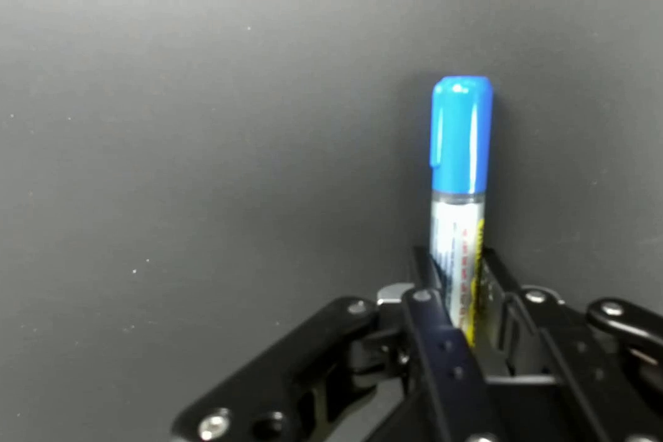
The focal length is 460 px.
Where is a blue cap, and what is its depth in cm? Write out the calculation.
Pixel: (463, 92)
Edge pixels: (457, 192), (463, 76)
Apparent span = √((463 - 457)² + (192 - 76)²) = 116 px
True span ≈ 3.6 cm
Distance = focal length · true span / apparent span = 460 · 3.6 / 116 = 14.3 cm
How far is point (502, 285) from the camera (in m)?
0.14
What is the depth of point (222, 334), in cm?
18.8
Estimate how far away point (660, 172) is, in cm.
16.2
